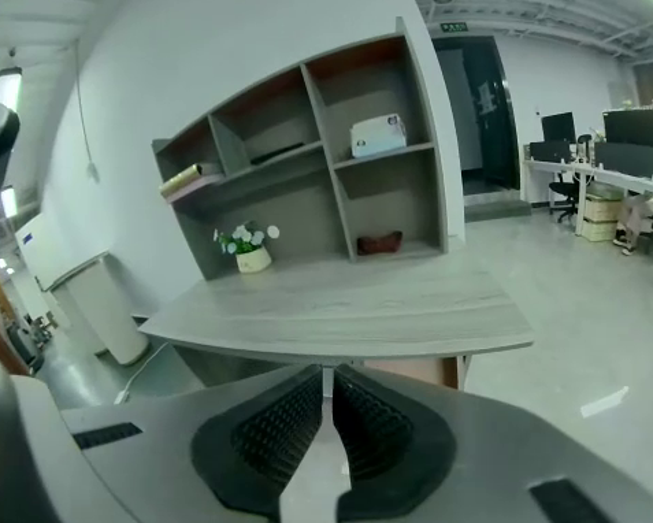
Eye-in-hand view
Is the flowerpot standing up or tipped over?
The flowerpot is standing upright.
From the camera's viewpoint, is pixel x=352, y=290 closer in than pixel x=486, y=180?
Yep
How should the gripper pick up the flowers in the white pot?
Grip the pot itself rather than the flowers, and keep it upright while lifting.
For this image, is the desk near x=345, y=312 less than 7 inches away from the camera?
Nope
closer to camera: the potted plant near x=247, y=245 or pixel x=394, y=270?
Pixel x=394, y=270
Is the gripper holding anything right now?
No, nothing is held between its dark fingers.
